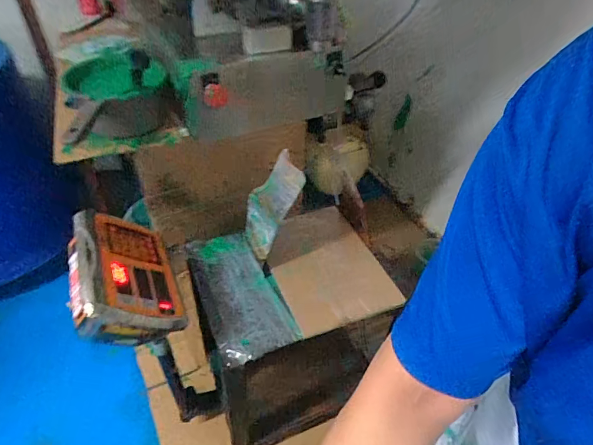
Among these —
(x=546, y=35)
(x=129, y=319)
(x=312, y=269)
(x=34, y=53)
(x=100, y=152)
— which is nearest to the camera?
(x=129, y=319)

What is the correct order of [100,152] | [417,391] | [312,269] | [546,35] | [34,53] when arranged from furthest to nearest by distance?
1. [546,35]
2. [34,53]
3. [312,269]
4. [100,152]
5. [417,391]

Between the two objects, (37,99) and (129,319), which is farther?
(37,99)

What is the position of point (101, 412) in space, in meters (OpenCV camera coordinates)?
(-0.519, 0.507, 1.072)

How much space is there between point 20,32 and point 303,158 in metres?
0.836

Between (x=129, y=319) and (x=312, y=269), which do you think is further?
(x=312, y=269)

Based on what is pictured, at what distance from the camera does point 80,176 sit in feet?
4.355

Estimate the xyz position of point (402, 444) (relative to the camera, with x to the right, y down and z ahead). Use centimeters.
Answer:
(7.7, 16.2, 29.4)

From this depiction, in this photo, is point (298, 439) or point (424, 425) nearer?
point (424, 425)

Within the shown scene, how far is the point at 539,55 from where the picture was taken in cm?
114.2

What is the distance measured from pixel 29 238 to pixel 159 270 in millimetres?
960

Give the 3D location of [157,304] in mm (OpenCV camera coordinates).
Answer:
(-216, 127, 627)

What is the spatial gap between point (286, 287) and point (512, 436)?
1.536 ft

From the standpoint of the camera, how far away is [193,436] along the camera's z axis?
42.97 inches

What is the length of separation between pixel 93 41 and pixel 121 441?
40.74 inches

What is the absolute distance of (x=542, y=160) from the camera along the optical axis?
19.9cm

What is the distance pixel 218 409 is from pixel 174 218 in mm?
529

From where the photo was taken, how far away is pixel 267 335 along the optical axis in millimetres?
735

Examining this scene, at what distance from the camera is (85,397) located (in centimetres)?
108.3

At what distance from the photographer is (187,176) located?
1001 millimetres

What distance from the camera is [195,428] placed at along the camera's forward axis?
110.5 centimetres

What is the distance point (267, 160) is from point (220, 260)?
386 mm

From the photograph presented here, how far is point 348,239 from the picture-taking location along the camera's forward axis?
942mm
